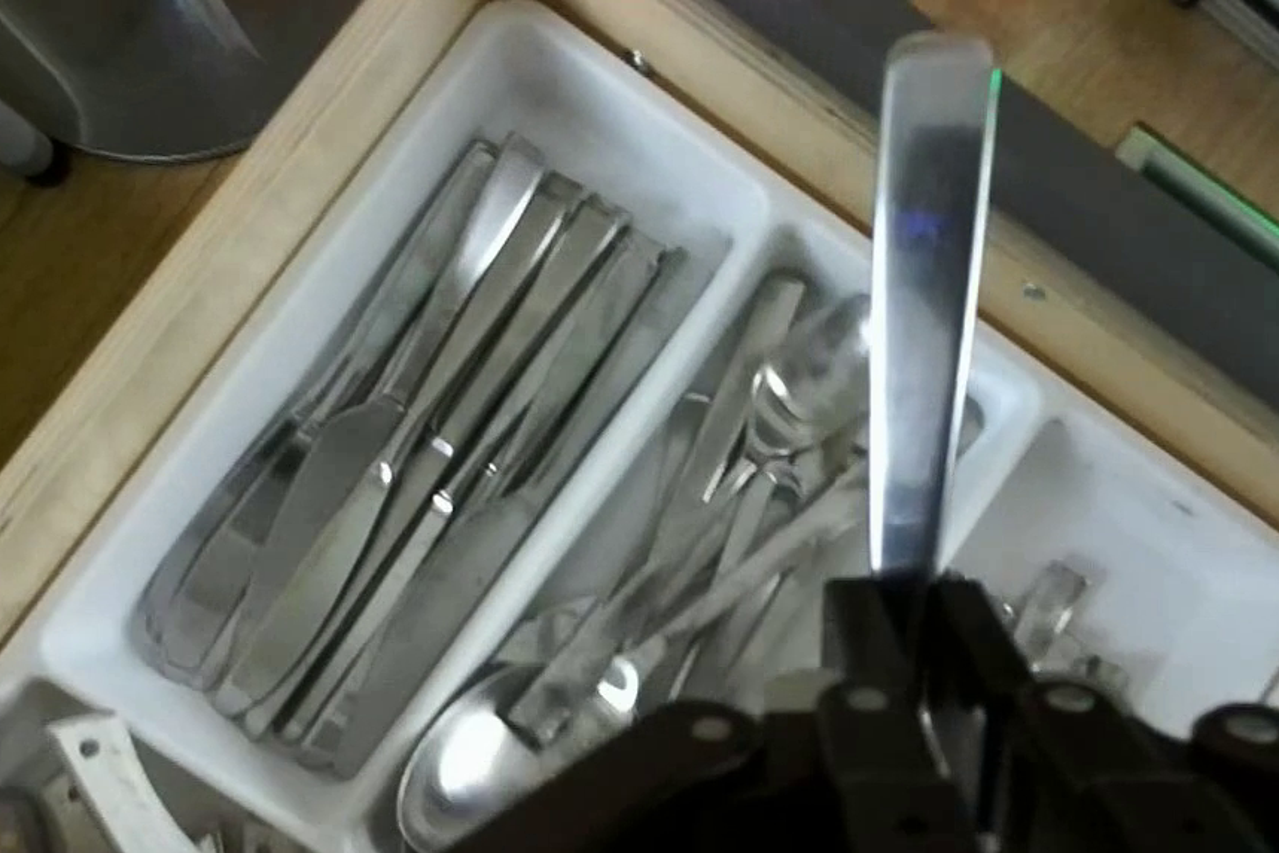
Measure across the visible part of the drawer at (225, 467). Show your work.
Physical size ~ 15.4 cm
Endpoints: (89, 362), (479, 663)
Size in the image = sqrt((479 - 89)**2 + (663 - 362)**2) = 493 px
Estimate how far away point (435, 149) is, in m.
0.391
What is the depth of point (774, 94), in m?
0.350
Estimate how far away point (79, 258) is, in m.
1.098
